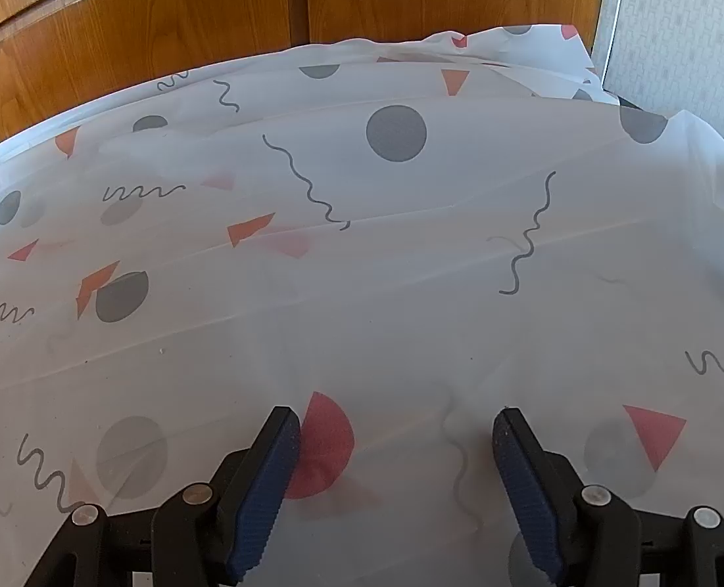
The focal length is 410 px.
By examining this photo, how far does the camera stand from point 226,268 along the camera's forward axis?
173mm

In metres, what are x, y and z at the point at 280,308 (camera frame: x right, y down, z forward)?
(-0.032, 0.006, 0.155)

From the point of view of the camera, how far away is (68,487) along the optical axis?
10.3cm

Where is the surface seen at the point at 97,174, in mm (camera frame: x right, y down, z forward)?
(-196, -88, 243)

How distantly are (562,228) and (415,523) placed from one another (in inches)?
5.89

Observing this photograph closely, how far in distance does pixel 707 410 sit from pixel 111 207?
0.333m

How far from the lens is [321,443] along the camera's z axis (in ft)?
0.385

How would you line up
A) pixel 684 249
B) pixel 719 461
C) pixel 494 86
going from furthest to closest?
pixel 494 86, pixel 684 249, pixel 719 461

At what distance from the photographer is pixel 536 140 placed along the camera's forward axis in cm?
18.3

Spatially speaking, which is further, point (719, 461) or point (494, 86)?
point (494, 86)

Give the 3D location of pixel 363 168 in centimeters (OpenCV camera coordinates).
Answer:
(0.0, -6.6, 20.7)

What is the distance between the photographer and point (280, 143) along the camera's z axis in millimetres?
213

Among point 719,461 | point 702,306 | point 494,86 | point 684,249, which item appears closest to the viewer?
point 719,461

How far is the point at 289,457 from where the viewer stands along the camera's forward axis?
0.105m

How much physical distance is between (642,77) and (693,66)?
0.082 meters

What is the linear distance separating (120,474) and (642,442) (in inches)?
7.02

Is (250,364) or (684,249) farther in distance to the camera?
(684,249)

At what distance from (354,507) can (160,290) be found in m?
0.124

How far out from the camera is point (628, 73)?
0.381 m

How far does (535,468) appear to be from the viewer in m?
0.079

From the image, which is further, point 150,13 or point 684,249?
point 150,13

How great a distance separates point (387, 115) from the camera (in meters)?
0.194

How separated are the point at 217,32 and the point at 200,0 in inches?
1.59
